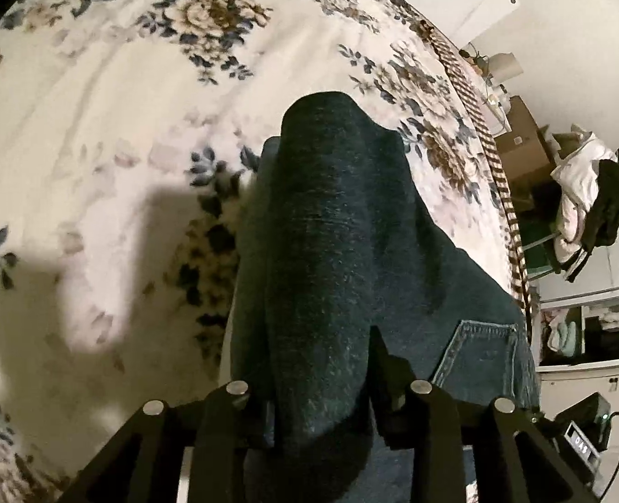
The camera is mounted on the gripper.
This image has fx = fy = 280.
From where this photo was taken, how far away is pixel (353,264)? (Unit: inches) 4 inches
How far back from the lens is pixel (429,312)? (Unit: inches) 6 inches
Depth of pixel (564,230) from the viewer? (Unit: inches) 40 inches
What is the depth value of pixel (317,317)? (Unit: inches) 3 inches
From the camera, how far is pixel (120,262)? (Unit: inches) 6 inches
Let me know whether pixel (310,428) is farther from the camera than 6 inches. No
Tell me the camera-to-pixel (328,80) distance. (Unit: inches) 13 inches
